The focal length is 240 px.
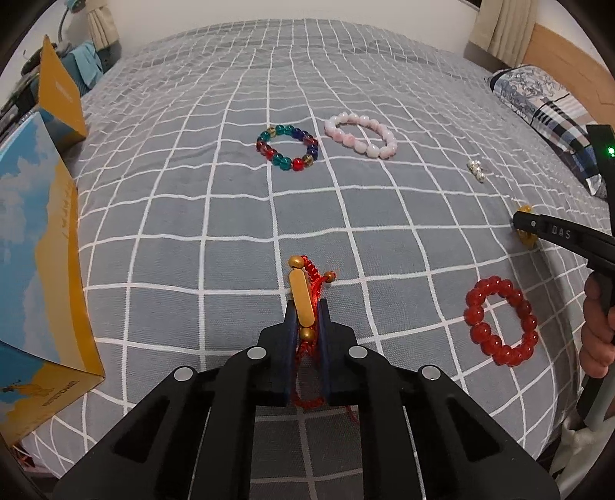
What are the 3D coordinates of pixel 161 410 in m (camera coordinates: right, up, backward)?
(-0.041, -0.045, -0.047)

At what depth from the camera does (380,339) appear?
121 millimetres

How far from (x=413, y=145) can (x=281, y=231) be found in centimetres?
17.9

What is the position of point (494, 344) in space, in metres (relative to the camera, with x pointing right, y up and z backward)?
(0.126, -0.061, -0.111)

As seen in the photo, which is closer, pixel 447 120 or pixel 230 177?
pixel 230 177

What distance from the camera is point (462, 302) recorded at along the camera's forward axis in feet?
0.442

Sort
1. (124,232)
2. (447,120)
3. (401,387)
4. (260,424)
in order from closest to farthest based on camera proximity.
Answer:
(401,387), (260,424), (124,232), (447,120)

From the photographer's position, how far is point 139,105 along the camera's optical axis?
0.955ft

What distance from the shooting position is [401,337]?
0.399 feet

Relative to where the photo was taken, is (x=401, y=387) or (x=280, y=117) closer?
(x=401, y=387)

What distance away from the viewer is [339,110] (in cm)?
24.6

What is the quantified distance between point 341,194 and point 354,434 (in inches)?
6.17

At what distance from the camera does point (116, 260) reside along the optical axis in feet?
0.412

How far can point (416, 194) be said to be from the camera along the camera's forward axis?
179 millimetres

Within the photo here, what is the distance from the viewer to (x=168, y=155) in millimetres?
186

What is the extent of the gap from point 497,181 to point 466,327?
208 millimetres

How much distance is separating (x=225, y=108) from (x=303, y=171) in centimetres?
16.0
